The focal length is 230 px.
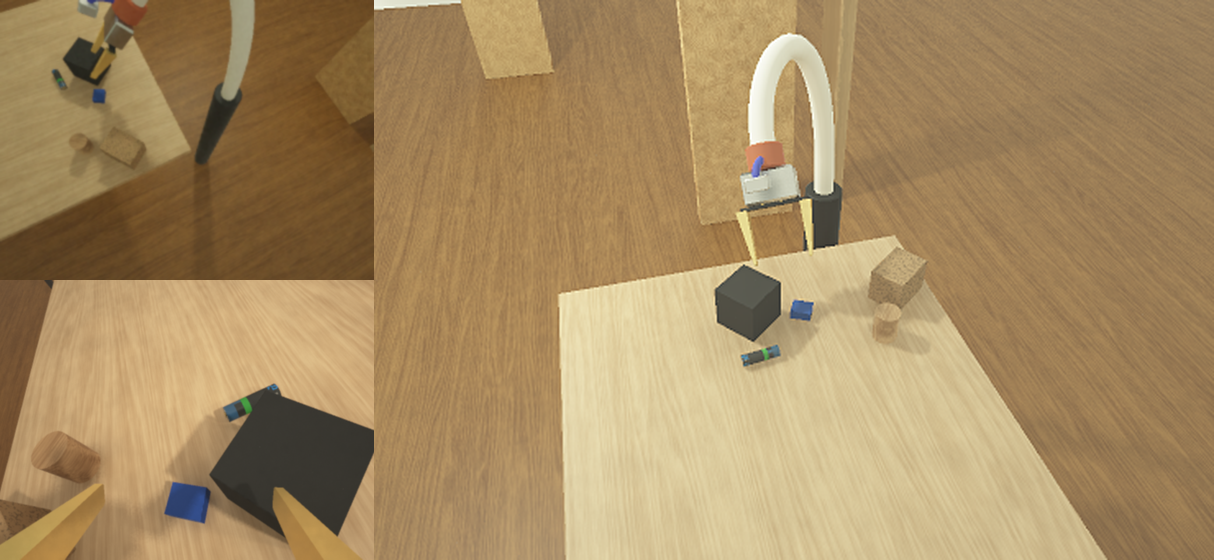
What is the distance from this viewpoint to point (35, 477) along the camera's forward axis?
339 millimetres

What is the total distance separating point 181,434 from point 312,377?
7.28 inches

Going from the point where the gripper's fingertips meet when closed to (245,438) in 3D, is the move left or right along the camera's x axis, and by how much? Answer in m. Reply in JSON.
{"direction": "right", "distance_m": 0.045}

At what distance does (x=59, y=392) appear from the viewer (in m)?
0.42

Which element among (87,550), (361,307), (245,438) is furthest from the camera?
(361,307)

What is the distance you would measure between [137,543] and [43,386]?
356 millimetres

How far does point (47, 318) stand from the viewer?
0.60 metres

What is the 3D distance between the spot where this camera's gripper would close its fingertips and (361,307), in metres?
0.37

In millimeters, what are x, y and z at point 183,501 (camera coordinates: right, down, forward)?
(-3, 84, 234)

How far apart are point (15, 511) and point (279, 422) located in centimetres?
27.9

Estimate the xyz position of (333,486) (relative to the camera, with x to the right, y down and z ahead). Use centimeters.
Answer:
(9.3, 4.2, 13.8)

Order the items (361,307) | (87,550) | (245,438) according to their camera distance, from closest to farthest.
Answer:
(245,438)
(87,550)
(361,307)

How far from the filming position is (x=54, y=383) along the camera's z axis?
17.46 inches

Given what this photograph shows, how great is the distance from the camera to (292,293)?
0.37 m

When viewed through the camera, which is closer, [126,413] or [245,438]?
[245,438]

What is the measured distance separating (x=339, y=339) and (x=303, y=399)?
0.11 m

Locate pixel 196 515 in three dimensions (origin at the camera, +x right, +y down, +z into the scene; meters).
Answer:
(0.009, 0.094, 0.223)

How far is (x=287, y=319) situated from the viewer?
34.3 centimetres

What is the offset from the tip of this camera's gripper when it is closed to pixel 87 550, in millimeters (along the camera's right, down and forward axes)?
(-111, 101, 128)

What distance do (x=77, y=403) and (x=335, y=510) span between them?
15.26 inches

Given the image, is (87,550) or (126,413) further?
(126,413)

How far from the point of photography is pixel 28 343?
2.37m

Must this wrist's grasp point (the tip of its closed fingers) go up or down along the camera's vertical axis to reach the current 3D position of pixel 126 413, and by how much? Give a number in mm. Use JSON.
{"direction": "up", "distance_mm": 54}

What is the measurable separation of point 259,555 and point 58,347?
539 millimetres

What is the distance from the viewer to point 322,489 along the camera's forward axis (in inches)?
5.46

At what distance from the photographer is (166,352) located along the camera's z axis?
0.39 m

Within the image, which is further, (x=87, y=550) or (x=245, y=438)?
(x=87, y=550)
